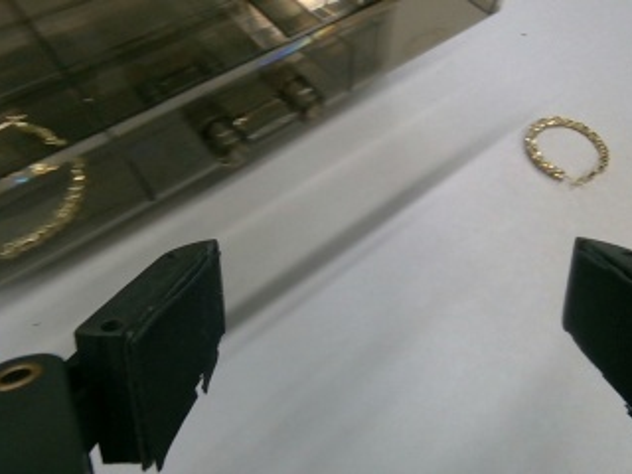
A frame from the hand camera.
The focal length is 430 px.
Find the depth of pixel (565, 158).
Along the camera's viewing axis, pixel (565, 158) is 21.2 cm out.
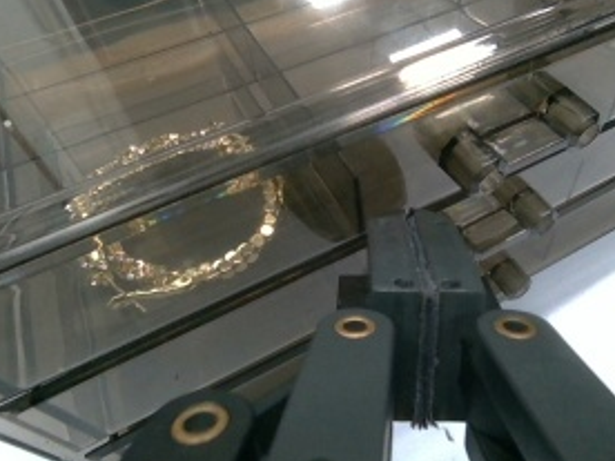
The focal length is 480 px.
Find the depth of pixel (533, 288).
Along the camera's viewing axis, pixel (533, 288) is 16.8 cm out.
